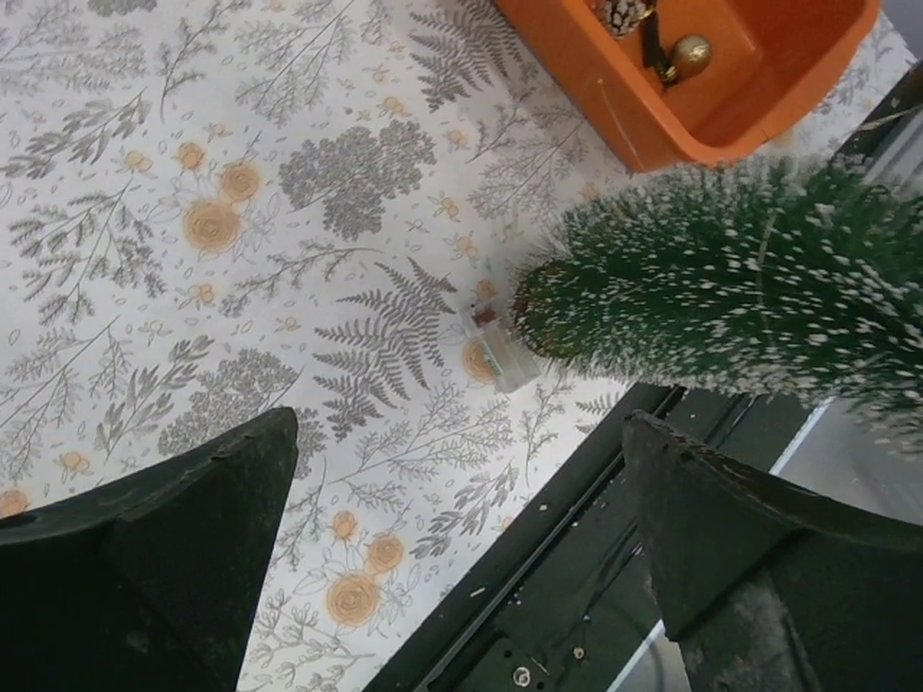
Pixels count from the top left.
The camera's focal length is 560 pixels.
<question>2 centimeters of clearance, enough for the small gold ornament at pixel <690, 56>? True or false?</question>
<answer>False</answer>
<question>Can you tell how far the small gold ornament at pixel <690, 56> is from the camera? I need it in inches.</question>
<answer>20.3 inches</answer>
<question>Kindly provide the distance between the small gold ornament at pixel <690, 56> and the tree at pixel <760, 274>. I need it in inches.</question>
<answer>17.4 inches</answer>
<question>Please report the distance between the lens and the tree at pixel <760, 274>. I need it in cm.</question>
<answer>17.2 centimeters</answer>
